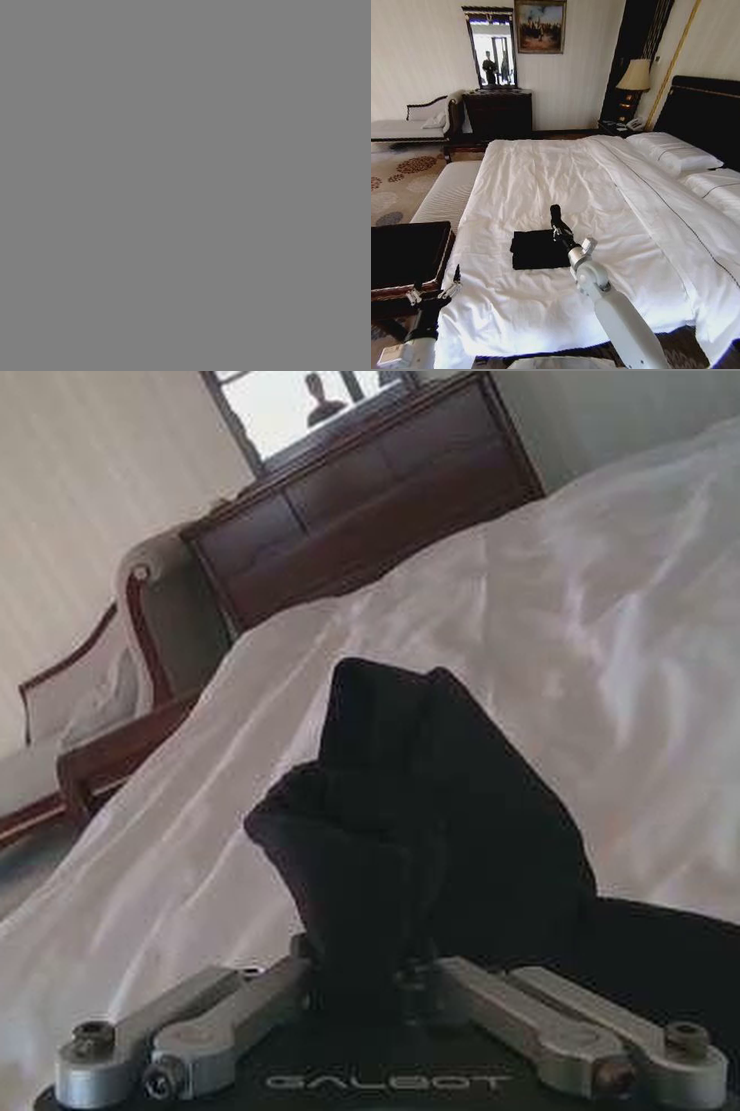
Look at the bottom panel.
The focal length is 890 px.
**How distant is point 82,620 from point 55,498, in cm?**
about 51.0 centimetres

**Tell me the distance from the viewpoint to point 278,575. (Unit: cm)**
about 306.0 centimetres

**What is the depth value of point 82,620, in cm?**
about 371.0 centimetres

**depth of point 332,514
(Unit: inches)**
about 116.8 inches

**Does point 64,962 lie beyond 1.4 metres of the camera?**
no

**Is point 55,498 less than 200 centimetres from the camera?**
no

